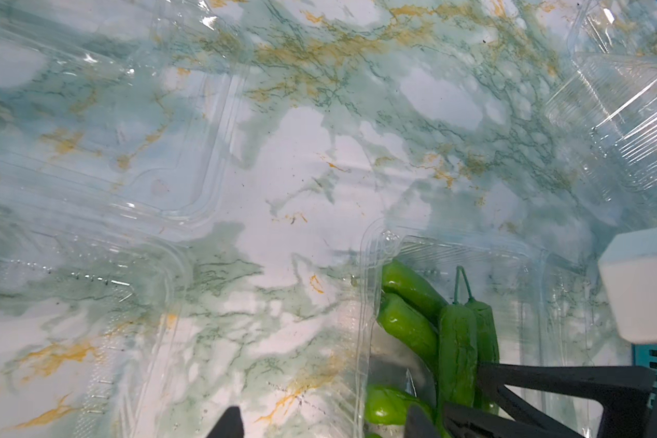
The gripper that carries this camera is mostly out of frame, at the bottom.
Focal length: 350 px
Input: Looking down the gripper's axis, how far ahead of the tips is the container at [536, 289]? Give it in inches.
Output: Looks like 7 inches.
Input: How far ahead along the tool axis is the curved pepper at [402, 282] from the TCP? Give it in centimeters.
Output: 12 centimeters.
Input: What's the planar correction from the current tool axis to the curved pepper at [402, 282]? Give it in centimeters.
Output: It's 5 centimeters to the right and 4 centimeters down in the gripper's frame.
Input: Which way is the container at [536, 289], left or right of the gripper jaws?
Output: right
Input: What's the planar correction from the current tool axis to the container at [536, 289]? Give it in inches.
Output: Aligning the claw with the container at [536, 289] in gripper coordinates takes 8 inches to the right and 4 inches down.
